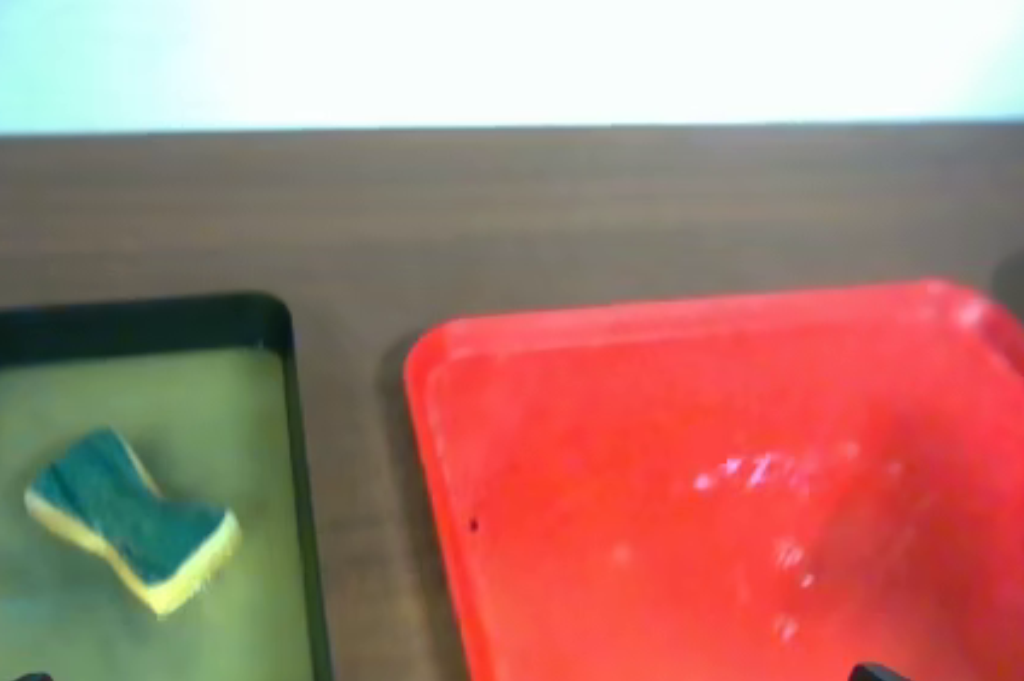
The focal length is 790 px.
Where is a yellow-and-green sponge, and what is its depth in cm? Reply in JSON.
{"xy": [163, 542], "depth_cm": 34.9}
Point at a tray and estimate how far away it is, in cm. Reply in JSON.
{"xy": [786, 486], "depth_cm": 43.7}
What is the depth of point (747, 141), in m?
0.68
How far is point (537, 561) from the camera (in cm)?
39.3
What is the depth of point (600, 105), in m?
0.66
